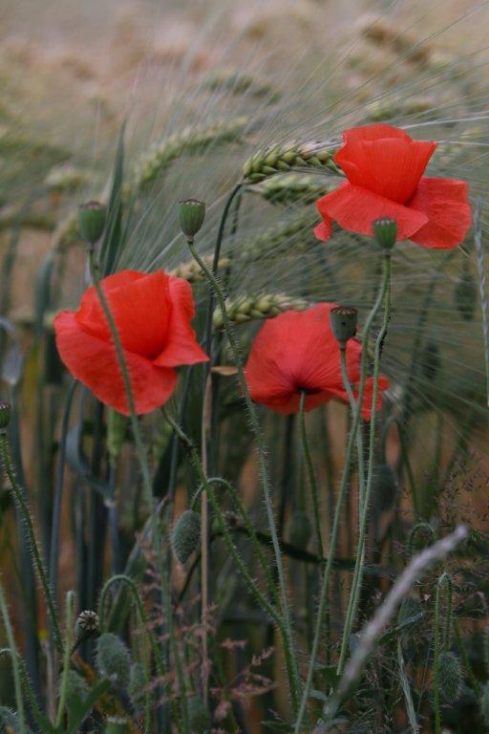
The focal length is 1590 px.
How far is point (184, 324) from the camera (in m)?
0.654
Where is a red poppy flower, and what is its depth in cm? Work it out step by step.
Pixel: (394, 190)
Edge pixels: (335, 160), (469, 223)
Span in the image = sqrt((469 - 335)**2 + (223 - 160)**2) = 148 px
Physical span ~ 6.0 cm
Distance = focal length * physical span / span in the image = 1590 * 6.0 / 148 = 64.5 cm
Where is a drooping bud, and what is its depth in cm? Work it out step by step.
Pixel: (113, 659)
Edge pixels: (104, 632), (123, 689)
Span in the image = sqrt((123 - 104)**2 + (689 - 632)**2) = 60 px
Physical span ~ 2.6 cm
Distance = focal length * physical span / span in the image = 1590 * 2.6 / 60 = 68.9 cm
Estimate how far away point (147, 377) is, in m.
0.643
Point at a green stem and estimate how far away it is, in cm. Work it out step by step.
Pixel: (149, 492)
Edge pixels: (92, 248), (187, 729)
Span in the image = sqrt((187 - 92)**2 + (729 - 248)**2) = 490 px
Physical span ~ 17.6 cm
Distance = focal length * physical span / span in the image = 1590 * 17.6 / 490 = 57.1 cm
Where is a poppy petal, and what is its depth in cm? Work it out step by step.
Pixel: (107, 368)
Edge pixels: (54, 330), (165, 401)
Span in the image = sqrt((165 - 54)**2 + (401 - 330)**2) = 132 px
Physical span ~ 5.3 cm
Distance = focal length * physical span / span in the image = 1590 * 5.3 / 132 = 63.8 cm
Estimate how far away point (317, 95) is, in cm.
79.2
